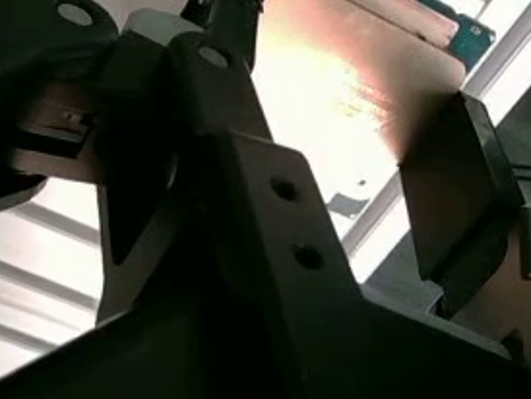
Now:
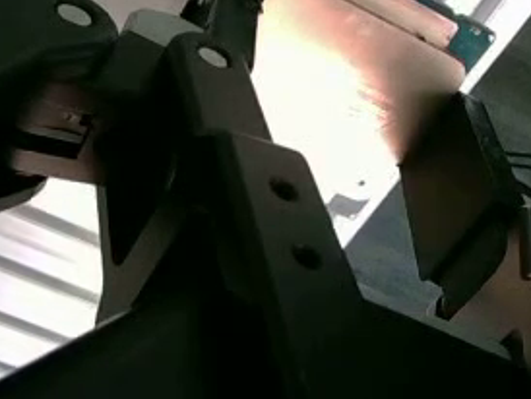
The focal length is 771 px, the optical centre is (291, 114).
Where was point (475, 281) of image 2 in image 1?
on the gripper
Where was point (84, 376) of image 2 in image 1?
on the gripper
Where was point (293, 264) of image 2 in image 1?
on the gripper
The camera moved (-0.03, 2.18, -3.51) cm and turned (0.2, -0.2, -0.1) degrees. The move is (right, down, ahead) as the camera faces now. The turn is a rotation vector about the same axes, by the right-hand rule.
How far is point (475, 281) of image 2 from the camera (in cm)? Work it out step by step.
Same point in image 1: it moves with the camera, so can't triangulate
Depth by eye ≈ 12.4 cm
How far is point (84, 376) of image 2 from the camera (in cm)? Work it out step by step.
Same point in image 1: it moves with the camera, so can't triangulate
Depth by eye ≈ 6.7 cm
